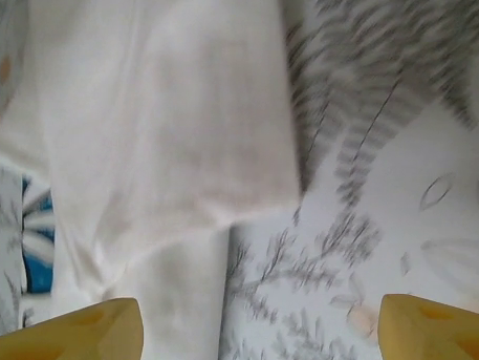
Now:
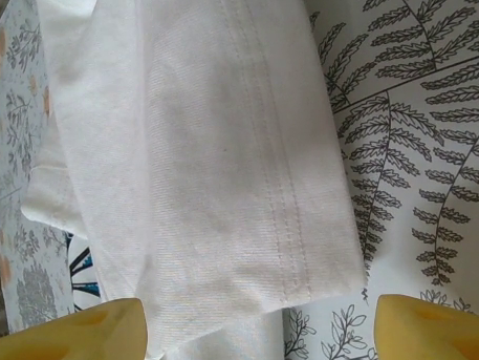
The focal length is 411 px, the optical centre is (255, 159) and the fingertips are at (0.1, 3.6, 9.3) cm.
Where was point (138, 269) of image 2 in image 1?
[103, 206]
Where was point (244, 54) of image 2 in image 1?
[233, 27]
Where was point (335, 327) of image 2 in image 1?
[271, 249]
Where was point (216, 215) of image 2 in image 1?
[192, 148]
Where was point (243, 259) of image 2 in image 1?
[208, 186]
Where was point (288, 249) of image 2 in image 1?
[244, 178]
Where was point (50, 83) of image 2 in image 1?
[32, 43]
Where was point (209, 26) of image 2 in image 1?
[207, 5]
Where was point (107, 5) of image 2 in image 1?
out of view
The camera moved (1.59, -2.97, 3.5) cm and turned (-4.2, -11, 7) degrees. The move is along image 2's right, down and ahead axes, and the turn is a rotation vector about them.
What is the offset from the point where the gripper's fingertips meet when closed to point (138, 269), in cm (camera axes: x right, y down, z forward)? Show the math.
Same point in image 1: (103, 206)
Lens distortion: small
Without the rotation = (103, 206) rotated by (4.2, 11, -7) degrees = (193, 187)
Disparity in y = 187 - 269 = -82 px
Pixels from centre = 187 - 159 = 28 px
Depth = (focal length * move down - pixels from centre * move ahead) / disparity = (411 * (-2.97) - 28 * 3.5) / (-82) = (-1220.67 - 98) / (-82) = -1318.67 / (-82) = 16.1 cm
Right of the camera = (x - centre x) * depth / focal length = (138 - 255) * 16.1 / 411 = -4.6 cm
Down from the camera = (y - centre y) * depth / focal length = (269 - 159) * 16.1 / 411 = 4.3 cm
From the fingertips = (right, down, depth) - fingertips = (-4.6, 4.3, 16.1) - (0.1, 3.6, 9.3) = (-4.7, 0.7, 6.8) cm
Between the fingers? no
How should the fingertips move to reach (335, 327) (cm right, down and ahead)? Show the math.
Same point in image 1: (271, 249)
Lens distortion: small
Without the rotation = (271, 249) rotated by (4.2, 11, -7) degrees = (360, 212)
Disparity in y = 212 - 327 = -115 px
Pixels from centre = 212 - 159 = 53 px
Depth = (focal length * move down - pixels from centre * move ahead) / disparity = (411 * (-2.97) - 53 * 3.5) / (-115) = (-1220.67 - 185.5) / (-115) = -1406.17 / (-115) = 12.2 cm
Right of the camera = (x - centre x) * depth / focal length = (335 - 255) * 12.2 / 411 = 2.4 cm
Down from the camera = (y - centre y) * depth / focal length = (327 - 159) * 12.2 / 411 = 5.0 cm
From the fingertips = (right, down, depth) - fingertips = (2.4, 5.0, 12.2) - (0.1, 3.6, 9.3) = (2.3, 1.4, 2.9) cm
Between the fingers? no
